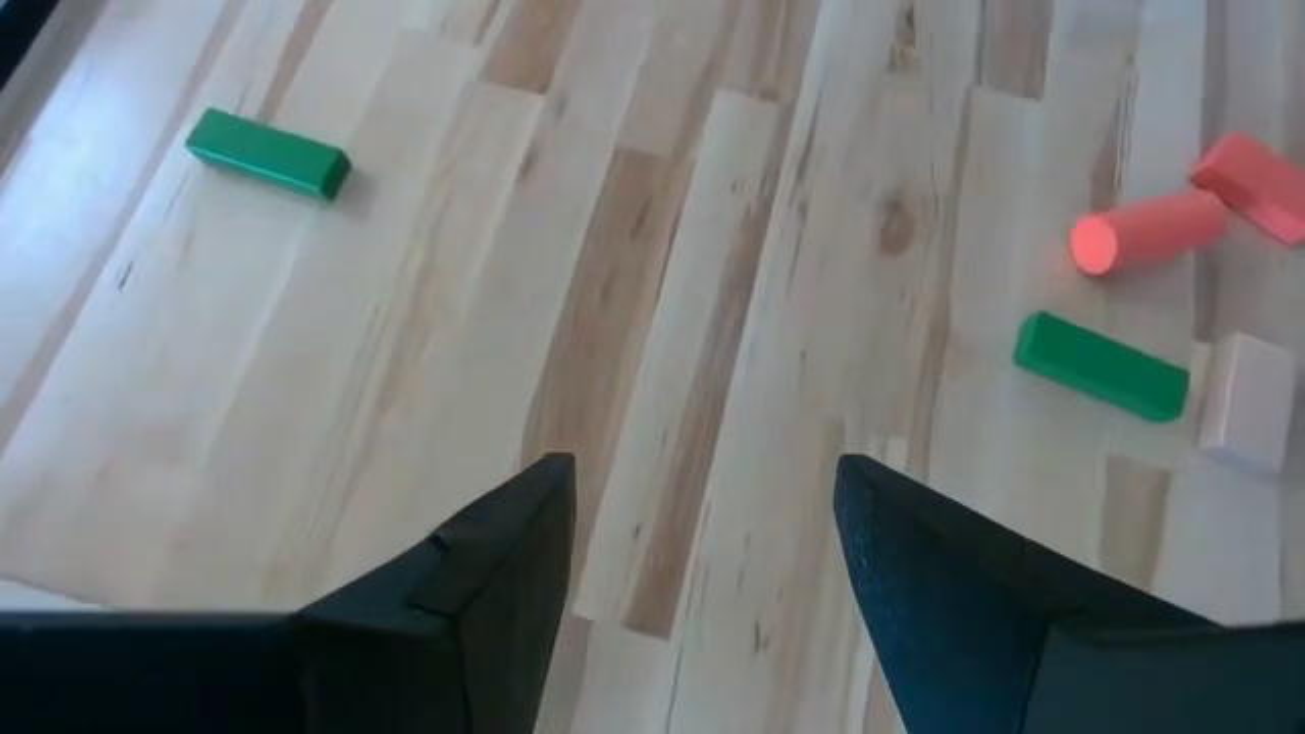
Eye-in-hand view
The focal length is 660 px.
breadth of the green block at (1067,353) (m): 0.03
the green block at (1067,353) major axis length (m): 0.08
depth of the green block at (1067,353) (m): 0.31
